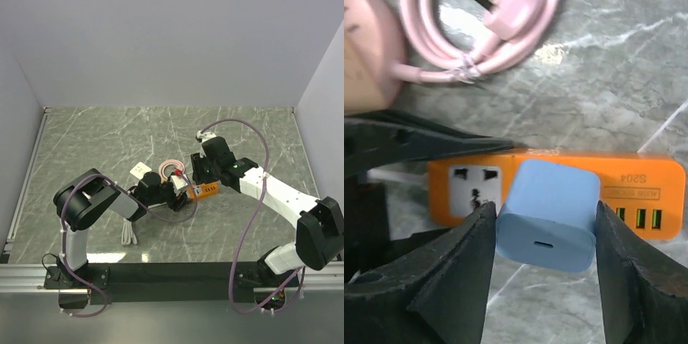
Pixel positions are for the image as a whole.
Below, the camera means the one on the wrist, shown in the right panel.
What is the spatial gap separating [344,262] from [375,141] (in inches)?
2.65

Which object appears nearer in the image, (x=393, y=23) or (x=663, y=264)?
(x=663, y=264)

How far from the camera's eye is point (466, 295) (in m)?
0.11

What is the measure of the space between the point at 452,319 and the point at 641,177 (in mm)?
148

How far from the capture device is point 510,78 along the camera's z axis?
0.804 ft

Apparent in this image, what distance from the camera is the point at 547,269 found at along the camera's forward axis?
26.3 cm

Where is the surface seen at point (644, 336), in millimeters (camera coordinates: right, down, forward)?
(21, 28, 58)

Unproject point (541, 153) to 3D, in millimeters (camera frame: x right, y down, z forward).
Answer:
(16, -11, 226)

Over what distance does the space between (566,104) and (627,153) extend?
5.2 centimetres

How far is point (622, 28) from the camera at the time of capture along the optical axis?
0.731 feet

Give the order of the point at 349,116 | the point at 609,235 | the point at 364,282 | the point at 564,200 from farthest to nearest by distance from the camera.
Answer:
1. the point at 349,116
2. the point at 564,200
3. the point at 609,235
4. the point at 364,282

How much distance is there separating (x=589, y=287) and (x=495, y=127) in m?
0.13

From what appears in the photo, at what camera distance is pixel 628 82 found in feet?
0.75

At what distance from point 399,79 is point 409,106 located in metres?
0.02

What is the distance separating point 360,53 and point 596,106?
0.500 ft

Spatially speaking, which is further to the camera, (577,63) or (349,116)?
(577,63)

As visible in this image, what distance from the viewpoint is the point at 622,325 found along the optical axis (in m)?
0.08

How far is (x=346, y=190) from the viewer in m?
0.18

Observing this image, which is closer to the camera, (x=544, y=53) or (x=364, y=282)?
(x=364, y=282)

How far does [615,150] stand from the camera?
0.24m

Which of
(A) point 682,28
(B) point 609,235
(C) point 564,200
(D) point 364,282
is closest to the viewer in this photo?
(D) point 364,282

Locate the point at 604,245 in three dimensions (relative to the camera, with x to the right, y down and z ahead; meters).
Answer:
(0.028, 0.023, 0.112)

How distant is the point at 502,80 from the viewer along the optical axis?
0.809ft
